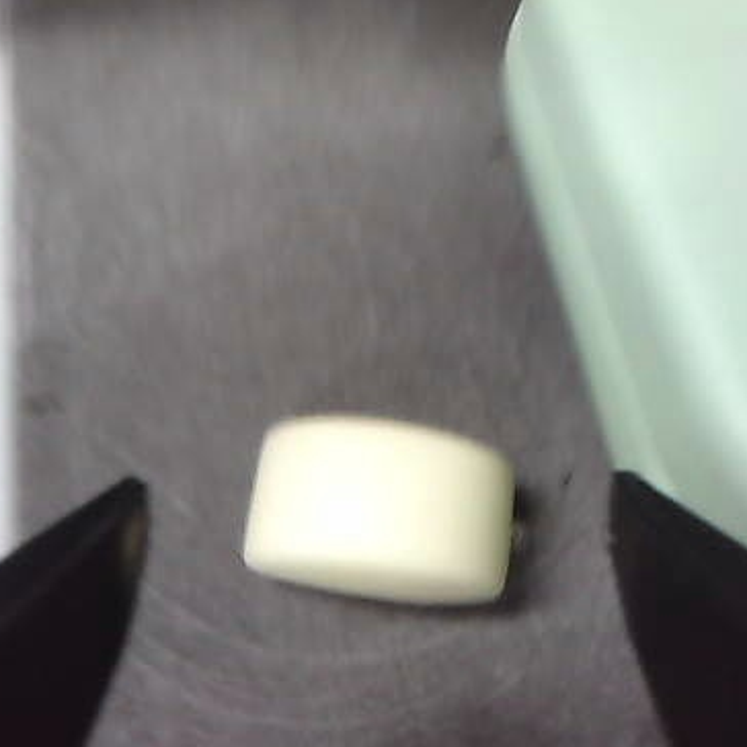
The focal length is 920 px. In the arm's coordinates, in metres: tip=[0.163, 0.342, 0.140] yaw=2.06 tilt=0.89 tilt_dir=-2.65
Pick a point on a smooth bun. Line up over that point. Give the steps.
Smooth bun: at (380, 512)
Where the gripper would land: (376, 646)
Error right in the picture ≈ 0.001 m
Error up in the picture ≈ 0.022 m
Picture right, in the arm's axes = (cos(yaw), sin(yaw)) = (cos(2.06), sin(2.06)) = (-0.470, 0.883)
Picture up, in the arm's axes = (-sin(yaw), cos(yaw)) = (-0.883, -0.470)
Move = error right · picture right + error up · picture up = 0.001 · (-0.470, 0.883) + 0.022 · (-0.883, -0.470) = (-0.020, -0.009) m
New position = tip + move = (0.163, 0.342) + (-0.020, -0.009) = (0.143, 0.333) m
Distance to move = √((-0.020)² + (-0.009)²) = 0.022 m
Lined up before the move (within 0.02 m)? 0.022 ≥ 0.02, so no
